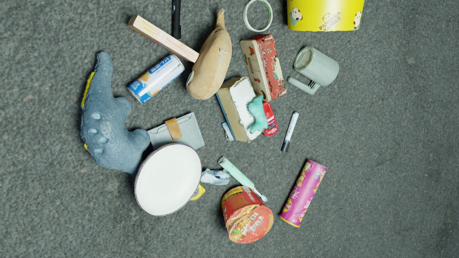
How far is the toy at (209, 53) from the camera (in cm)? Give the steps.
Edges: (224, 9), (189, 92)
Physical size ~ 21.4 cm
Size in the image = sqrt((224 - 189)**2 + (92 - 9)**2) = 90 px
Focal length ~ 330 px
Depth = focal length * physical size / size in the image = 330 * 21.4 / 90 = 78.5 cm
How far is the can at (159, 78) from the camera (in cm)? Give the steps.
Edges: (133, 95), (179, 59)
Physical size ~ 13.9 cm
Size in the image = sqrt((179 - 133)**2 + (95 - 59)**2) = 58 px
Depth = focal length * physical size / size in the image = 330 * 13.9 / 58 = 79.1 cm
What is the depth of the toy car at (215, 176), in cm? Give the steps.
Edges: (201, 176), (230, 177)
Physical size ~ 8.3 cm
Size in the image = sqrt((230 - 201)**2 + (177 - 176)**2) = 29 px
Depth = focal length * physical size / size in the image = 330 * 8.3 / 29 = 94.4 cm
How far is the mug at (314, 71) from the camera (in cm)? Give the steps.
Edges: (295, 57), (334, 80)
Physical size ~ 13.1 cm
Size in the image = sqrt((334 - 295)**2 + (80 - 57)**2) = 45 px
Depth = focal length * physical size / size in the image = 330 * 13.1 / 45 = 96.1 cm
